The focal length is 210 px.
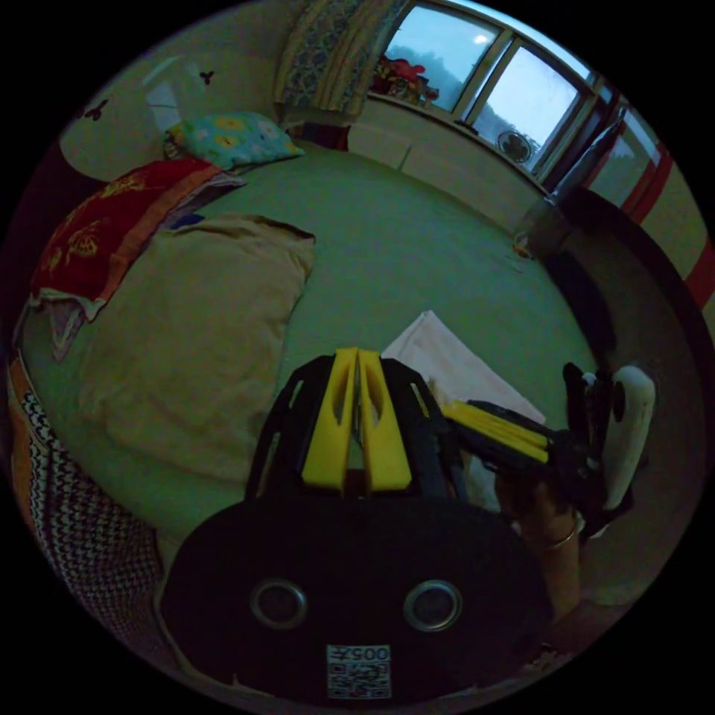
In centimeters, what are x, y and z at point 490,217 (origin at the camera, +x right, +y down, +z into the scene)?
(144.0, -164.2, 175.7)

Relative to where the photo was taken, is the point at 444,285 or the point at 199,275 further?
the point at 444,285

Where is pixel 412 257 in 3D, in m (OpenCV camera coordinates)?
(0.183, -0.390, 0.699)

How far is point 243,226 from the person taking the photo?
412 mm

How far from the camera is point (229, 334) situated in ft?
1.111

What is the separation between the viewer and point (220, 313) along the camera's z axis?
339mm

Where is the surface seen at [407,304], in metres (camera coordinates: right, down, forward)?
(0.129, -0.169, 0.573)

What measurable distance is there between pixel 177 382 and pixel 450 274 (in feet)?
2.910

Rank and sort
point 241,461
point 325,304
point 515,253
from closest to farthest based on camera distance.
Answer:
point 241,461, point 325,304, point 515,253

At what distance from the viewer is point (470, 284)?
2.466 ft

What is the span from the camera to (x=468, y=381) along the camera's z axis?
53.3cm

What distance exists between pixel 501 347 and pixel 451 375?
0.946 ft

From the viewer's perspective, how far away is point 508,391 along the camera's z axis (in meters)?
0.561

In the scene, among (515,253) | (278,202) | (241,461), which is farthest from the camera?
(515,253)

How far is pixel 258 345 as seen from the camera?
14.24 inches

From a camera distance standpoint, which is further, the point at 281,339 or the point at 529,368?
the point at 529,368

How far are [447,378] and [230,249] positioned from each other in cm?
61.6

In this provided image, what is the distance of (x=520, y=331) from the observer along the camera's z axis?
0.744 metres

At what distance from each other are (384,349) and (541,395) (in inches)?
25.39

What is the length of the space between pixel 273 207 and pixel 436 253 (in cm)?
69.1

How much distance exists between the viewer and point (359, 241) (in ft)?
2.128

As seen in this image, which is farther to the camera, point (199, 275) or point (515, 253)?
point (515, 253)

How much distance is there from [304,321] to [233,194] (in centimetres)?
82.8
